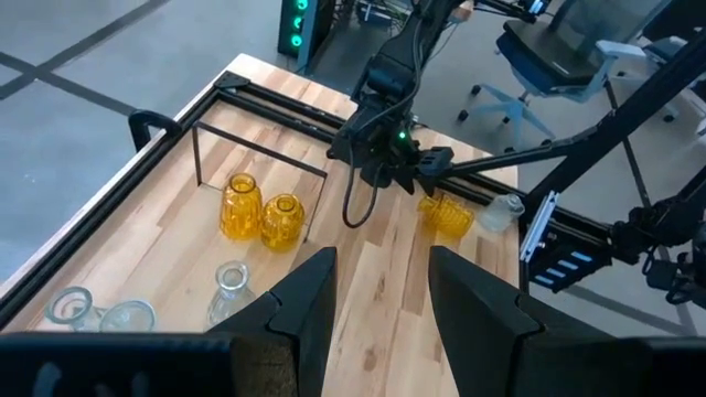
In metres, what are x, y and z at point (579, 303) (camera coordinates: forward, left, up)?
(1.803, -1.143, -0.522)

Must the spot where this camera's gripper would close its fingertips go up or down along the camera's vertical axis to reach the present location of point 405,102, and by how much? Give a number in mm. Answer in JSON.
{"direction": "up", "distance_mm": 161}

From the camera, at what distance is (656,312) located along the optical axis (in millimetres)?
1898

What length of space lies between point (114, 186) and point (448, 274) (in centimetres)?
65.8

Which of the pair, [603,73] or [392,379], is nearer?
[392,379]

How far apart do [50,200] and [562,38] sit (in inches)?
109.56

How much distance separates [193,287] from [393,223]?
0.376 metres

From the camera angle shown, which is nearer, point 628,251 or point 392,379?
point 392,379

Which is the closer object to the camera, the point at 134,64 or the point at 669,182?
the point at 134,64

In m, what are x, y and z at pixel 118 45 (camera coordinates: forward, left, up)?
(2.070, 1.387, 0.912)

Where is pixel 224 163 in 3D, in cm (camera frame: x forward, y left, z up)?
(69.1, 25.3, 7.3)

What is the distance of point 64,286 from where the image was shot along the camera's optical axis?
1.625 ft

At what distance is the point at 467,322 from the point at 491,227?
0.731 m

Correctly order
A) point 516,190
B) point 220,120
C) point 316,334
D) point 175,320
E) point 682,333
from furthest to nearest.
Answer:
point 682,333 > point 516,190 > point 220,120 > point 175,320 > point 316,334

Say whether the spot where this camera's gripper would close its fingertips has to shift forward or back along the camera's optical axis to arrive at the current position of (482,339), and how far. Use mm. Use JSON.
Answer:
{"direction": "back", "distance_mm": 37}

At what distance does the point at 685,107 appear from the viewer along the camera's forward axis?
3.655 meters

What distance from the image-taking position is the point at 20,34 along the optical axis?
1.918 m

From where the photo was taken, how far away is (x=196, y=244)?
53.7cm

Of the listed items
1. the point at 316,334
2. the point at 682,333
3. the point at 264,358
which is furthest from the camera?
the point at 682,333

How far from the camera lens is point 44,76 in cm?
179.5

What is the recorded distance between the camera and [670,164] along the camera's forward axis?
2.869 metres

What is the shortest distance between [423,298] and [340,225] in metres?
0.199

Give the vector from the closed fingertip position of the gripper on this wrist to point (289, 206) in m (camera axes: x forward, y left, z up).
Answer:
(0.395, 0.103, 0.011)

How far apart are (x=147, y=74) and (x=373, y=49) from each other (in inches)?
54.58

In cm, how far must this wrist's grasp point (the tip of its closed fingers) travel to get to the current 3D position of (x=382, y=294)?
52.5

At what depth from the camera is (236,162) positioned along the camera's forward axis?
2.300ft

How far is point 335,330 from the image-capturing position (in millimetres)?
558
